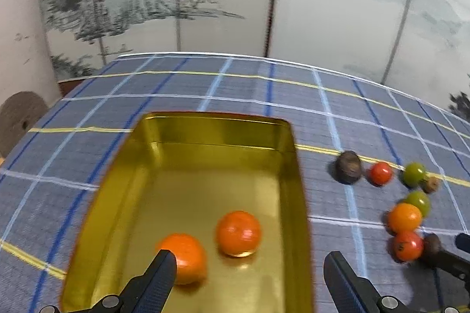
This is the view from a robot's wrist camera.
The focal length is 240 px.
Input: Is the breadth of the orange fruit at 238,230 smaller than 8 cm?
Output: yes
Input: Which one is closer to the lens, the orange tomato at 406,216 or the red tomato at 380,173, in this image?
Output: orange tomato
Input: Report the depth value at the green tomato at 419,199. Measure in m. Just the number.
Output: 0.226
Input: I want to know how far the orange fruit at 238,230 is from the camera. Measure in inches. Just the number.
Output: 7.4
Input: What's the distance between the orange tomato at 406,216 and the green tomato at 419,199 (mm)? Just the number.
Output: 40
